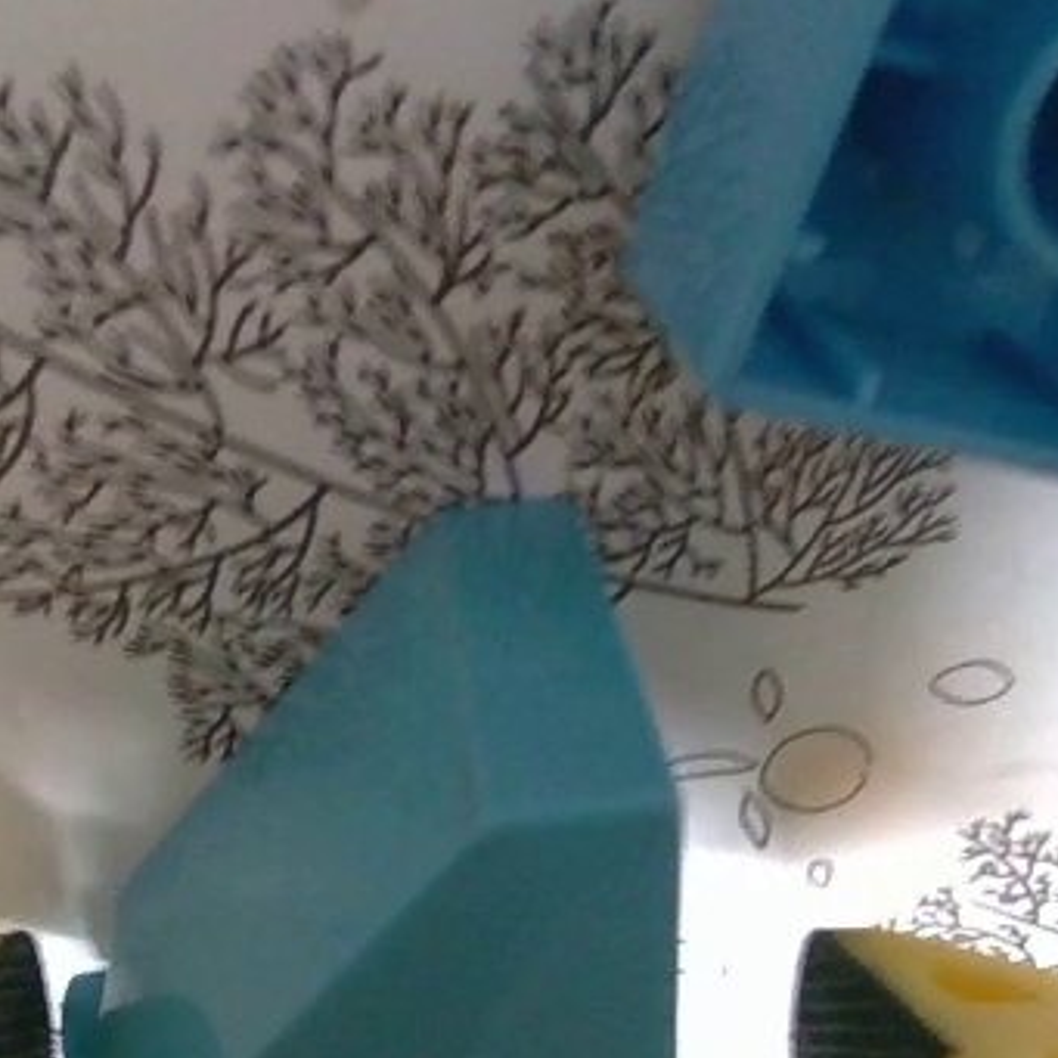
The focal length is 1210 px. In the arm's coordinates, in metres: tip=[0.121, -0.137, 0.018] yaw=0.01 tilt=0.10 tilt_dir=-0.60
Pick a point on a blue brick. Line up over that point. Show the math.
Blue brick: at (407, 854)
Spot straight below the gripper: (424, 987)
Offset right in the picture ≈ -0.002 m
Offset up in the picture ≈ 0.029 m
Picture right, in the arm's axes = (cos(yaw), sin(yaw)) = (cos(0.01), sin(0.01)) = (1.000, 0.010)
Picture up, in the arm's axes = (-sin(yaw), cos(yaw)) = (-0.010, 1.000)
Move = offset right × picture right + offset up × picture up = -0.002 × (1.000, 0.010) + 0.029 × (-0.010, 1.000) = (-0.002, 0.029) m
Target = tip + move = (0.121, -0.137) + (-0.002, 0.029) = (0.119, -0.108) m
Distance to move = √((-0.002)² + 0.029²) = 0.029 m
Lined up before the move (within 0.02 m)? 0.029 ≥ 0.02, so no
